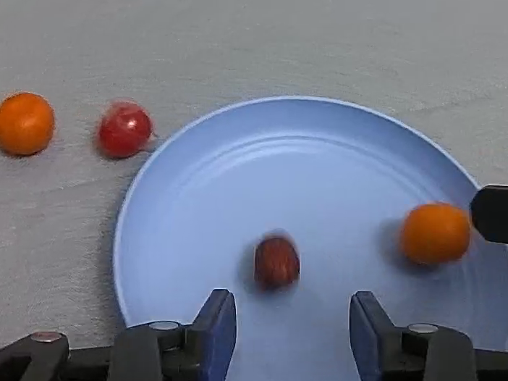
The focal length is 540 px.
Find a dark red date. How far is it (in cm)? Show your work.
Position in the image: (277, 261)
Edge pixels: (276, 233), (276, 291)
Apparent span = 291 - 233 = 58 px
Actual span ≈ 2.8 cm
Distance from the camera = focal length × actual span / apparent span = 540 × 2.8 / 58 = 26.1 cm
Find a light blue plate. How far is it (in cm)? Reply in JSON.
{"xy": [239, 166], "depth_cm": 29.7}
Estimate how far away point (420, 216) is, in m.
0.265
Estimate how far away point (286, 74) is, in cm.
36.1
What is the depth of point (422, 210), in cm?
26.6
